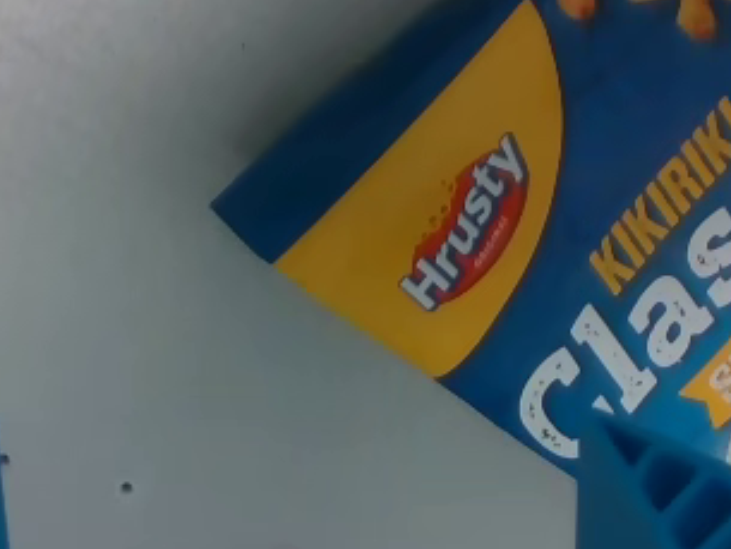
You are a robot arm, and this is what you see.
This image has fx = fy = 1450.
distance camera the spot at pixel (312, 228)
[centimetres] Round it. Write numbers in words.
Thirty-five centimetres.
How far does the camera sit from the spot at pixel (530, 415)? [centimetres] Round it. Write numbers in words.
Thirty-eight centimetres.
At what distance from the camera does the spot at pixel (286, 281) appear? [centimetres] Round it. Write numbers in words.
Thirty-nine centimetres.
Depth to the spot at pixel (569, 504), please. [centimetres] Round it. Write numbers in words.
Forty-two centimetres.
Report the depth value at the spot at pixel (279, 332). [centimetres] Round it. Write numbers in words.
Forty centimetres.
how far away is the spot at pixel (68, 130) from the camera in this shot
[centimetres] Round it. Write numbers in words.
Thirty-seven centimetres.
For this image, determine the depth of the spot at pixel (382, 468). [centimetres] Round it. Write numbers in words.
Forty-one centimetres.
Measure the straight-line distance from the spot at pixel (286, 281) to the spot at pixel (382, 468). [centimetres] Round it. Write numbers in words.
Six centimetres.
